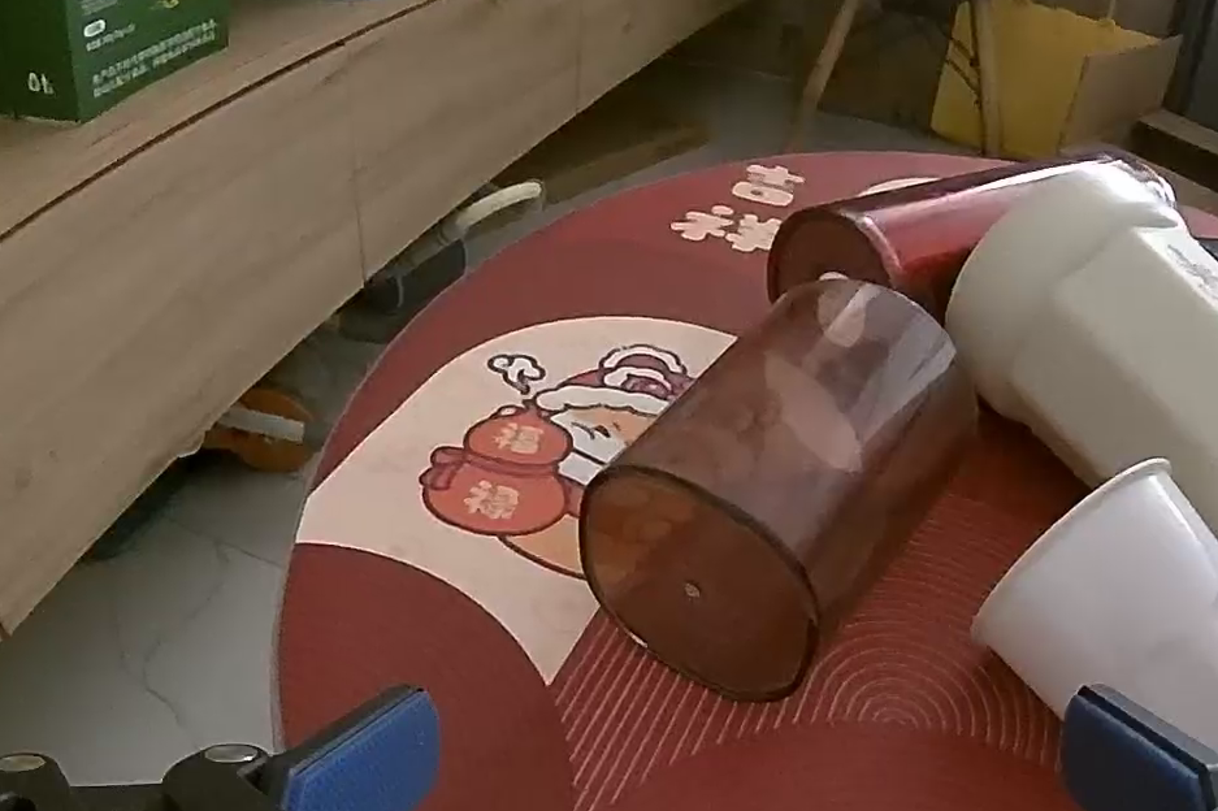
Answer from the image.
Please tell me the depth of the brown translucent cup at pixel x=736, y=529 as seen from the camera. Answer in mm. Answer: ~192 millimetres
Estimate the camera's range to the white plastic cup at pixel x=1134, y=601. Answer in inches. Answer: ~7.7 inches
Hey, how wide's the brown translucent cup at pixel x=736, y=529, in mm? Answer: ~59 millimetres
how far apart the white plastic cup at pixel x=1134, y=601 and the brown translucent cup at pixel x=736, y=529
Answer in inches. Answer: ~3.4 inches
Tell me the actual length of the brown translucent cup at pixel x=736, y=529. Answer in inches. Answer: ~4.3 inches
